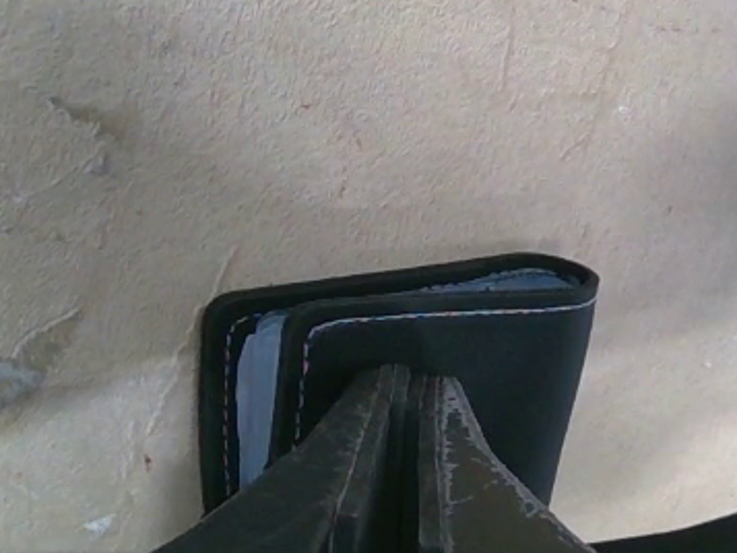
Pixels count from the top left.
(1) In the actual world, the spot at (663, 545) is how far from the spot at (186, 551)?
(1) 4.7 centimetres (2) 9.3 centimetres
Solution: (2)
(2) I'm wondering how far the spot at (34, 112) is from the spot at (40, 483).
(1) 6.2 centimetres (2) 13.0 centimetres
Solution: (1)
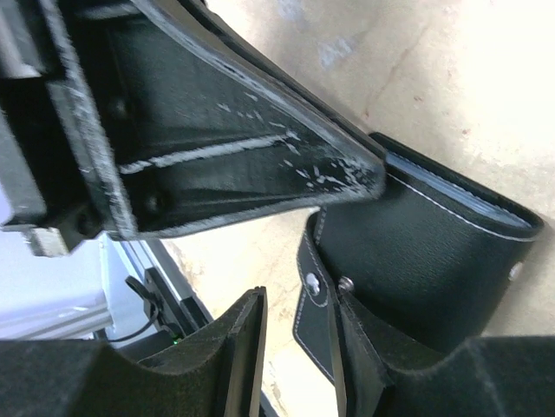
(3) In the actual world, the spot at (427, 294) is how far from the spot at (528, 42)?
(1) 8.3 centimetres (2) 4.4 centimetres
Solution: (1)
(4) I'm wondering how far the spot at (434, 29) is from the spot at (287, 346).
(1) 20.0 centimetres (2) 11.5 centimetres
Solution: (1)
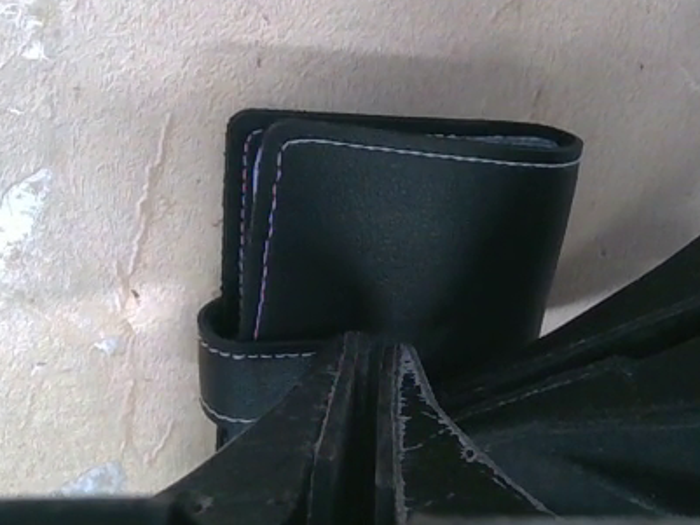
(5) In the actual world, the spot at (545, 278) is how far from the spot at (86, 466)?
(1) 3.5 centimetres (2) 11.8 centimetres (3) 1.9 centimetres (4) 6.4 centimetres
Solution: (2)
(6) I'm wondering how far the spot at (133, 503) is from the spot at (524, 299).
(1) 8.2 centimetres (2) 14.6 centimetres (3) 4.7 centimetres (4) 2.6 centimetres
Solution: (2)
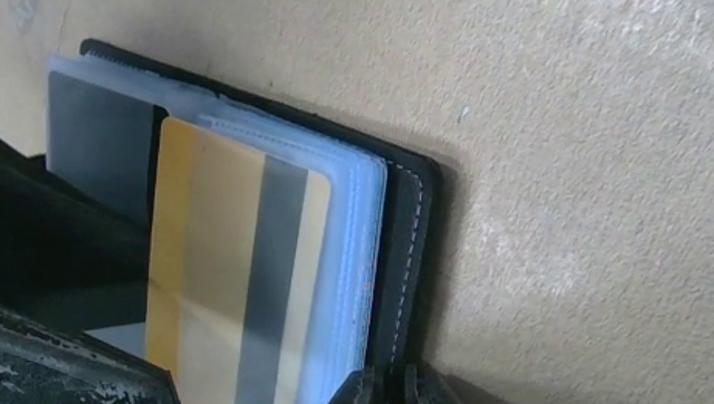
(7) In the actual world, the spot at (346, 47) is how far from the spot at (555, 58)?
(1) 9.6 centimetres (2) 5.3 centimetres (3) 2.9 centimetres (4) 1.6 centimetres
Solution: (2)
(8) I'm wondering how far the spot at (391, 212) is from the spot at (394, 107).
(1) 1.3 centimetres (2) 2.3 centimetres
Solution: (2)
